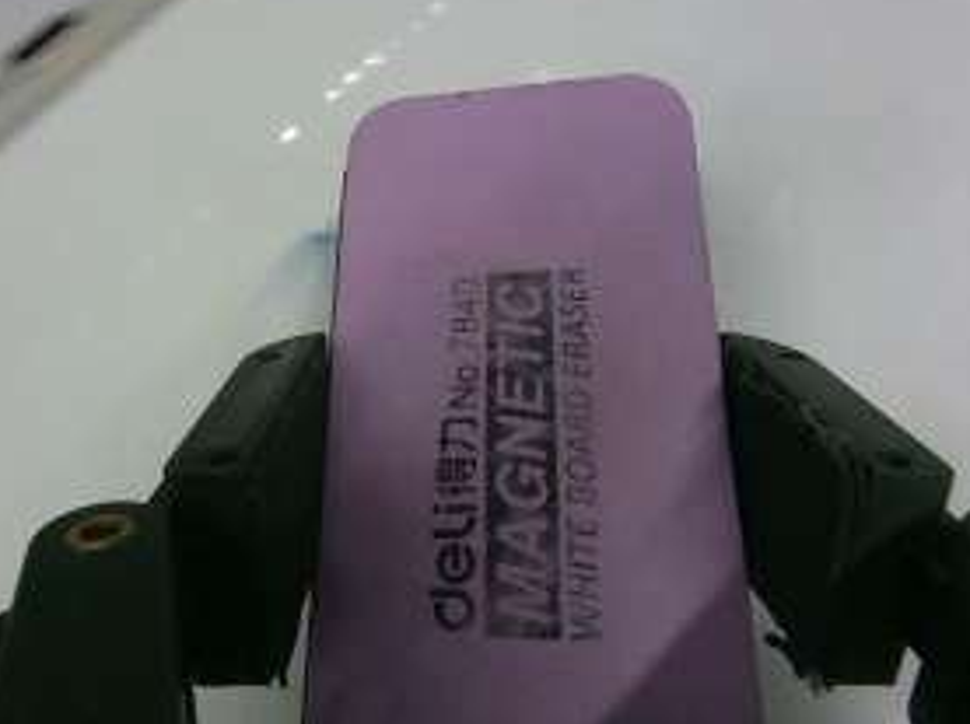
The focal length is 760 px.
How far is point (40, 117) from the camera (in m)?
0.165
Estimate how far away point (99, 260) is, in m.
0.148
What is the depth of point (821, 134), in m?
0.134
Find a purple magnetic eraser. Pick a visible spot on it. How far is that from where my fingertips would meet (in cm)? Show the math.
Where the fingertips would meet: pixel (517, 411), depth ≈ 11.2 cm
Purple magnetic eraser: pixel (534, 655), depth ≈ 7.5 cm
Ahead = object depth - fingertip depth = 7.5 - 11.2 = -3.7 cm
Right of the fingertips ≈ -0.2 cm
Down from the fingertips ≈ 2.2 cm
Total distance = √(ahead² + right² + down²) = √((-3.7)² + (-0.2)² + 2.2²) = 4.3 cm
